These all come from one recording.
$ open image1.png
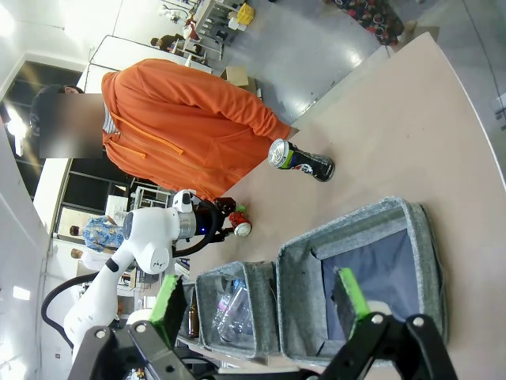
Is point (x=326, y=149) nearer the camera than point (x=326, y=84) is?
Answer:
yes
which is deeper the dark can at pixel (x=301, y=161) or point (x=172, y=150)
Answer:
point (x=172, y=150)
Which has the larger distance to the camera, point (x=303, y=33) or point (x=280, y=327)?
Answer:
point (x=303, y=33)
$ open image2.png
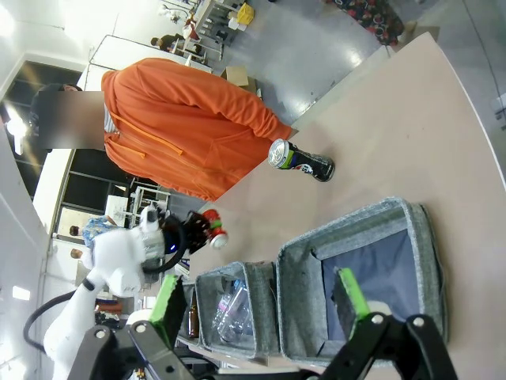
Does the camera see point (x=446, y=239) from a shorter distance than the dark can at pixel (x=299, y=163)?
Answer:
yes
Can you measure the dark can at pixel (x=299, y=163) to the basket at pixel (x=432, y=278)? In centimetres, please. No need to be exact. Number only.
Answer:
33
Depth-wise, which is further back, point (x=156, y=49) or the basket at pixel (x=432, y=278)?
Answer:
point (x=156, y=49)
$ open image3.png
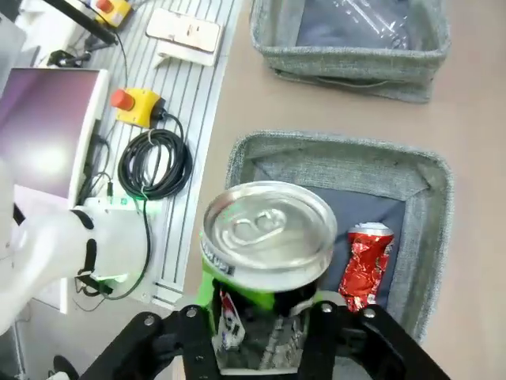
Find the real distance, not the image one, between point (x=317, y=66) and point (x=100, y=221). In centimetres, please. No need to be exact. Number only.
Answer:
41
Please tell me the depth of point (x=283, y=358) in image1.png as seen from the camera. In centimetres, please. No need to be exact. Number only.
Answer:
57
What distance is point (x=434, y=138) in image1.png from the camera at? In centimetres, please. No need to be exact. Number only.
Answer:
38
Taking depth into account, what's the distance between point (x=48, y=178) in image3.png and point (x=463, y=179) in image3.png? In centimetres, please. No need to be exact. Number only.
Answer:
80
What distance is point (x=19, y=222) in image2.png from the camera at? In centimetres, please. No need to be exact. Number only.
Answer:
349
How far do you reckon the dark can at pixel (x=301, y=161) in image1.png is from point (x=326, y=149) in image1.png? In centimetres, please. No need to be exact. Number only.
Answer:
10
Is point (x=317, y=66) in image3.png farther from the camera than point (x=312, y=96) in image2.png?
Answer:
no
